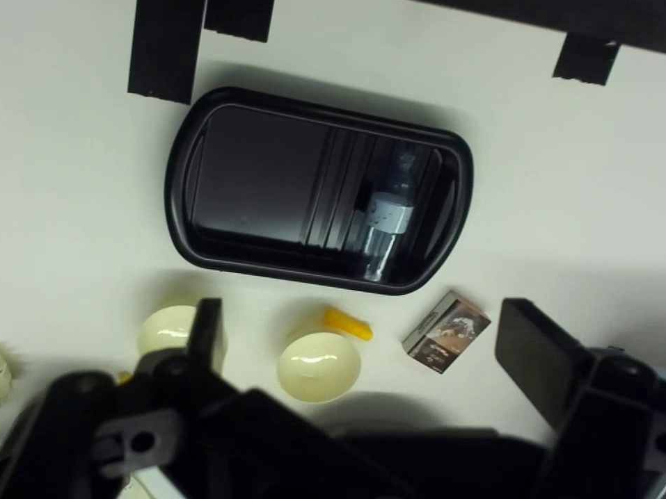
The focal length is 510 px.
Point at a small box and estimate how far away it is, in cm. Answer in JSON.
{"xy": [446, 331], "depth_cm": 48.6}
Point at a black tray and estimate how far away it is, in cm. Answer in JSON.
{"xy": [257, 179], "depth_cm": 42.7}
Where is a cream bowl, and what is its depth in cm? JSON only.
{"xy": [319, 367], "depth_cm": 50.5}
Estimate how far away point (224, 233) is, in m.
0.450
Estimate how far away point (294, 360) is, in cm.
50.6
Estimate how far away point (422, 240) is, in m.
0.439
